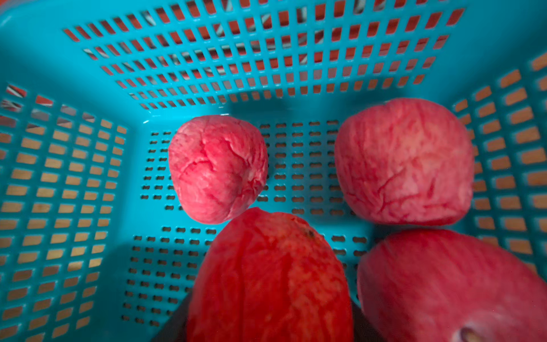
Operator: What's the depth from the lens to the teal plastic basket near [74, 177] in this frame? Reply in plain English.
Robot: Approximately 161 mm.
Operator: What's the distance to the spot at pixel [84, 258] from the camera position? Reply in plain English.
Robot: Somewhere near 161 mm.
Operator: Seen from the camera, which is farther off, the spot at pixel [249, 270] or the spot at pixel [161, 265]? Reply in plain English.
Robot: That would be the spot at pixel [161, 265].
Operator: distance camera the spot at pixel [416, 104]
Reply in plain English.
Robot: About 96 mm from the camera.
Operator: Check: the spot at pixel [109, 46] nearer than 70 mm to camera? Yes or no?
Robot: No.
